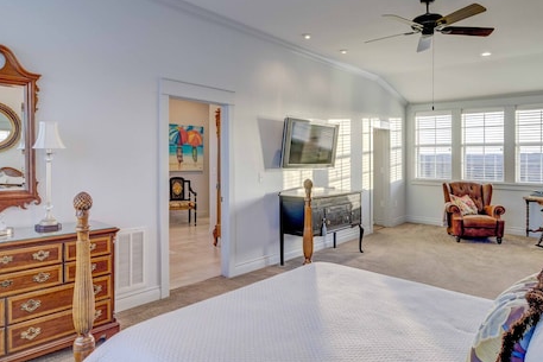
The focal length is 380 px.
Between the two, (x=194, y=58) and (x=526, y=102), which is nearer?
(x=194, y=58)

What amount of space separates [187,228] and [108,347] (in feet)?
20.8

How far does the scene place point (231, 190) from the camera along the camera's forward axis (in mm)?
4531

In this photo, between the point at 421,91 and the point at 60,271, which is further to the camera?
the point at 421,91

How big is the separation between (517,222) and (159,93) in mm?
6615

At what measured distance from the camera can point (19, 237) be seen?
2658mm

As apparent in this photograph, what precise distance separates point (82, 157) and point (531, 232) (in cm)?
709

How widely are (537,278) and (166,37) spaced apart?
12.1 ft

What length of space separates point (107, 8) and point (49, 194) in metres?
1.69

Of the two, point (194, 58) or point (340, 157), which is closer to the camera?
point (194, 58)

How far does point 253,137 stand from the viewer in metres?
4.77

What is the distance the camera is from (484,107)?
23.1 ft

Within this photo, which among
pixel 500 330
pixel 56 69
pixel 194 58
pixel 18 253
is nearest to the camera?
pixel 500 330

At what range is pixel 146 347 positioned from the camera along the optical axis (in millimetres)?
1517

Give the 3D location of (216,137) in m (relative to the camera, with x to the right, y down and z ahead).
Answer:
(-0.80, -0.67, 5.76)

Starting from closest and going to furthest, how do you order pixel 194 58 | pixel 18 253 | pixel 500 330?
pixel 500 330, pixel 18 253, pixel 194 58

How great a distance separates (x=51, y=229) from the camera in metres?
2.87

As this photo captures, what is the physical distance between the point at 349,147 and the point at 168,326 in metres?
5.16

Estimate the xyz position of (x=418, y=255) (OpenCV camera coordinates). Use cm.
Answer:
(215, 108, 542)

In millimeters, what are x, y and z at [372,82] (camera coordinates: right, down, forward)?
(1907, -1859, 6918)

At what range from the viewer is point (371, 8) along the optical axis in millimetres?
3806

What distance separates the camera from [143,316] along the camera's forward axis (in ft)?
11.4

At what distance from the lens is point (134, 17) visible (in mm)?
3603
